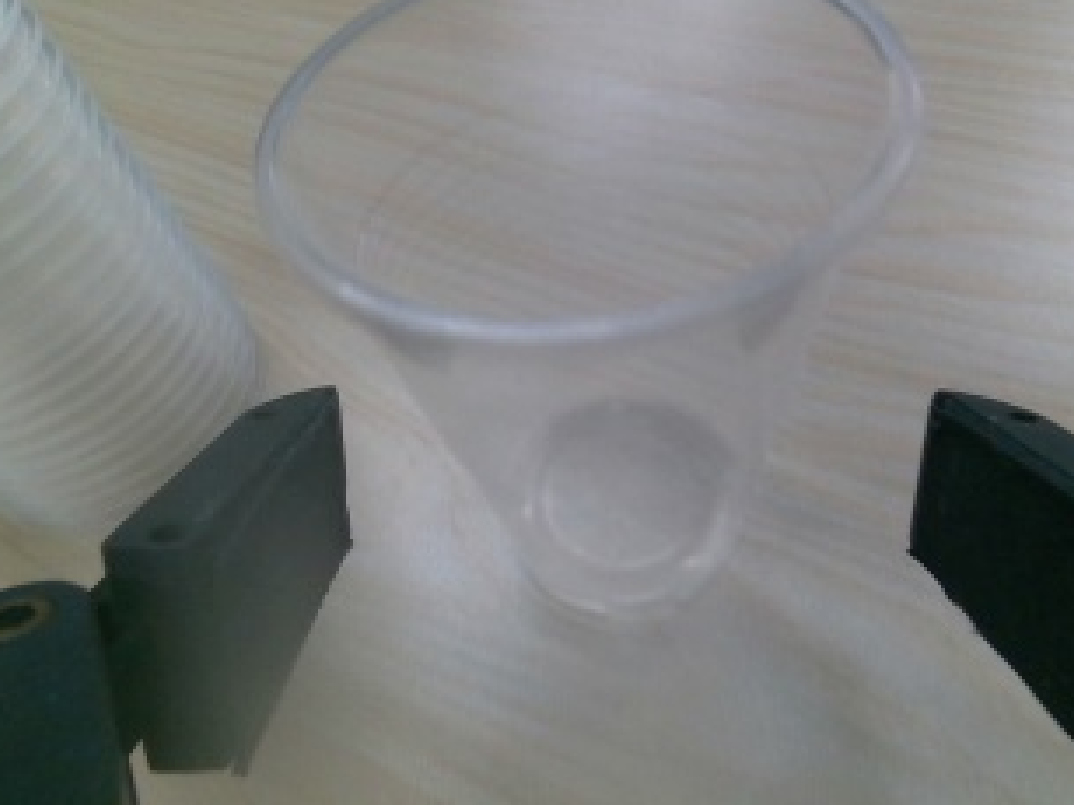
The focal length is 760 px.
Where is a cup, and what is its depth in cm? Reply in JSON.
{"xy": [40, 341], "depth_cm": 13.0}
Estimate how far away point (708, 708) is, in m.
0.13
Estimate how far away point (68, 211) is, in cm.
12.5
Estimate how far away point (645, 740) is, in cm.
12.7
